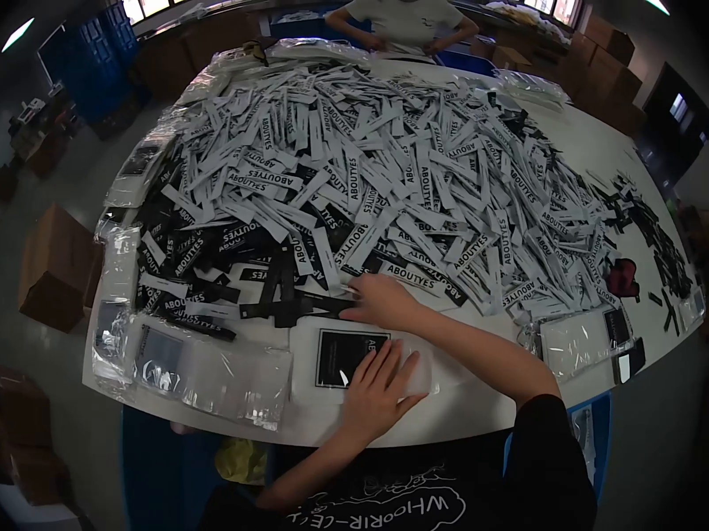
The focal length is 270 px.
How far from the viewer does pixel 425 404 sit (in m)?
0.356

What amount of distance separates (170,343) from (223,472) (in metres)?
0.550

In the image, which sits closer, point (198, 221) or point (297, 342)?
point (297, 342)

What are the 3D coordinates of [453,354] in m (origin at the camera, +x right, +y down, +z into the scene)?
(0.125, 0.112, 0.312)

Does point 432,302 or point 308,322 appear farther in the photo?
point 432,302

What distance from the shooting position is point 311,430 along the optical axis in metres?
0.343

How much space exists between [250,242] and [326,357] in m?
0.238

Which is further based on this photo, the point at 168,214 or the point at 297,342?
the point at 168,214

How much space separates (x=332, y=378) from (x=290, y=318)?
113mm

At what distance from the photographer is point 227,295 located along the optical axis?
42.0 centimetres

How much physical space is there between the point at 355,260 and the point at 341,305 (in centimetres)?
7.9

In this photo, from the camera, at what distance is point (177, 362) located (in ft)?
1.089

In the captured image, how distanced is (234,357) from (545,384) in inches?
16.67

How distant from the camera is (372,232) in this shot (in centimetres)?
45.2

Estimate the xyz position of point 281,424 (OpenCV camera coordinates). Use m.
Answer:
(-0.107, 0.240, 0.347)

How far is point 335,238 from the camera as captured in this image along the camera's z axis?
462 millimetres

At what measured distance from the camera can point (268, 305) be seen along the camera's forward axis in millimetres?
428

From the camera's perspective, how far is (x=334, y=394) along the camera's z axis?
0.355 m

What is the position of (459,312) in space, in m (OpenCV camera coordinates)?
(0.181, 0.080, 0.439)

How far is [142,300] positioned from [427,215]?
1.800ft

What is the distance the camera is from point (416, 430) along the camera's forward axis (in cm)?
34.5
